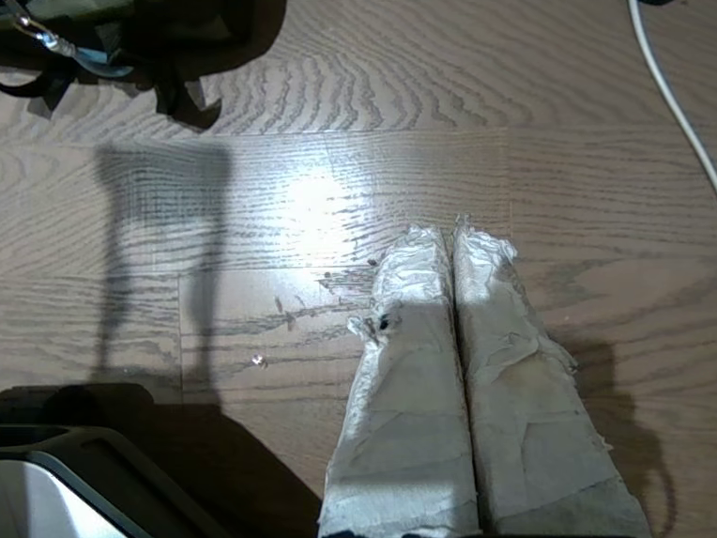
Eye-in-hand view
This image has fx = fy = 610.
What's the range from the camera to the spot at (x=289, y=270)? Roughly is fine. approximately 60 cm
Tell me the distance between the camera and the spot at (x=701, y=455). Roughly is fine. approximately 55 cm
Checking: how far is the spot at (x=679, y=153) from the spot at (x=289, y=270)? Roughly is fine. approximately 39 cm
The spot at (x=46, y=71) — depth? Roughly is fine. approximately 61 cm
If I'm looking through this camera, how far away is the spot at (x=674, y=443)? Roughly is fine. approximately 55 cm
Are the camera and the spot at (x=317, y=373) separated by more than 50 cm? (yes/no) yes
